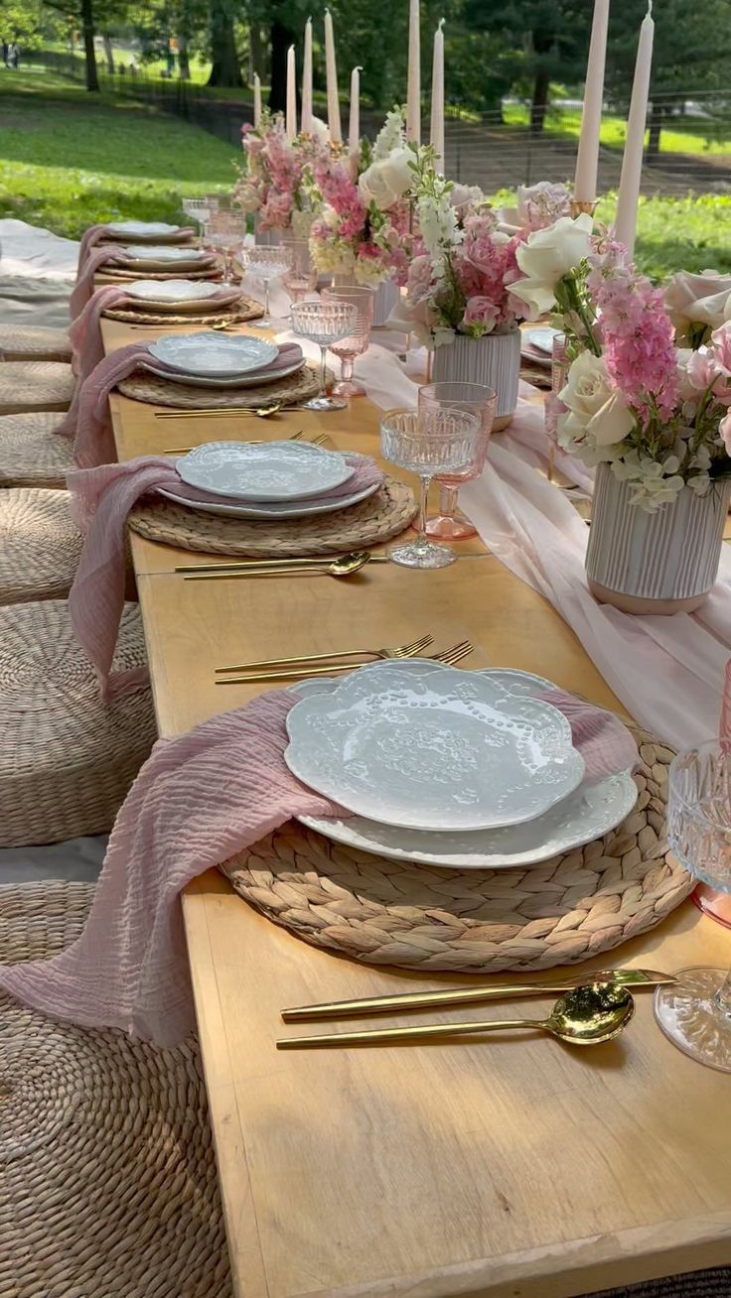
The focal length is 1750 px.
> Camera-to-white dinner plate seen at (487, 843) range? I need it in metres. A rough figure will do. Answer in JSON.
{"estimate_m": 1.22}
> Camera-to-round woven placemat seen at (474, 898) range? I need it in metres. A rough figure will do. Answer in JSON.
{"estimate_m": 1.18}
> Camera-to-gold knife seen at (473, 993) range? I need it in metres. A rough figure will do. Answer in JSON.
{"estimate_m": 1.11}
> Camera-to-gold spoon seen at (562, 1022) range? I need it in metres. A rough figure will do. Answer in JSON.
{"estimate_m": 1.10}
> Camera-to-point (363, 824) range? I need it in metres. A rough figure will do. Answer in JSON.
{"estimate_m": 1.23}
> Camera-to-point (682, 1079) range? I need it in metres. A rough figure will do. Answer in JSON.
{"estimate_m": 1.07}
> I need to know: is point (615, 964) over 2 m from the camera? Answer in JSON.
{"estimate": false}
